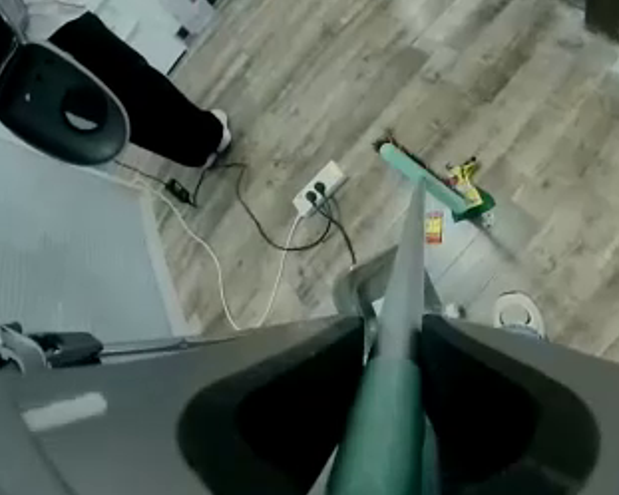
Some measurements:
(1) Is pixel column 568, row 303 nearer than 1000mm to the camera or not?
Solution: Yes.
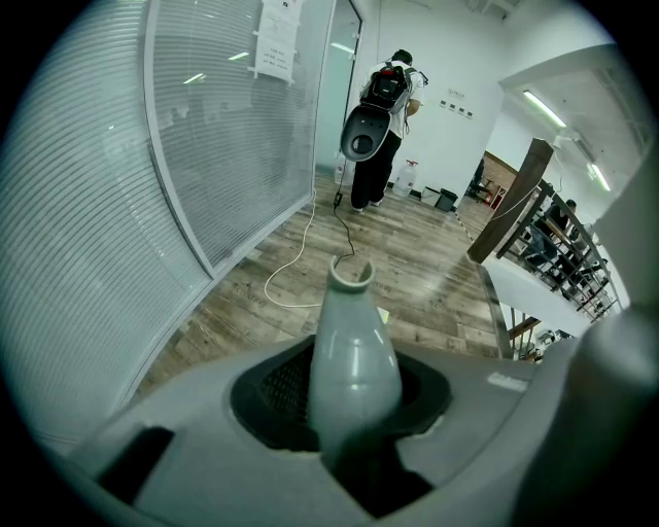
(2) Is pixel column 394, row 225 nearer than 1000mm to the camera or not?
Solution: No.
